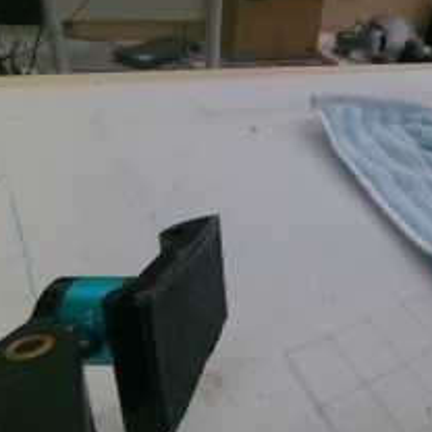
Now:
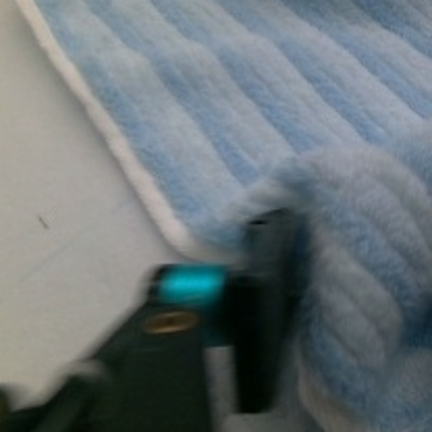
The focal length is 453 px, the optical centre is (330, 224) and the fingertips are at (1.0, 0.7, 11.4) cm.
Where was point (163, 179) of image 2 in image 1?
[402, 214]
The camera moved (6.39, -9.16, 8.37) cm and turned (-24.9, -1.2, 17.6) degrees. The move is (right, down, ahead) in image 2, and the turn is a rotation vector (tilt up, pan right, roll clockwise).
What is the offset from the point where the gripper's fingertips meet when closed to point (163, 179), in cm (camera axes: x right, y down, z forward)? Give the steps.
In image 1: (402, 214)
Lens distortion: small
Without the rotation = (402, 214) rotated by (24.9, 1.2, -17.6) degrees = (381, -23)
Disparity in x = 381 − 163 = 218 px
Pixels from centre = 381 − 330 = 51 px
Depth = (focal length × move right − pixels from centre × move ahead) / disparity = (453 × 6.39 − 51 × 8.37) / 218 = (2894.67 − 426.87) / 218 = 2467.8 / 218 = 11.3 cm
Right of the camera = (x − centre x) × depth / focal length = (163 − 330) × 11.3 / 453 = -4.2 cm
Down from the camera = (y − centre y) × depth / focal length = (179 − 224) × 11.3 / 453 = -1.1 cm
Offset = (right, down, depth) − fingertips = (-4.2, -1.1, 11.3) − (1.0, 0.7, 11.4) = (-5.2, -1.8, -0.1) cm
Between the fingers? no
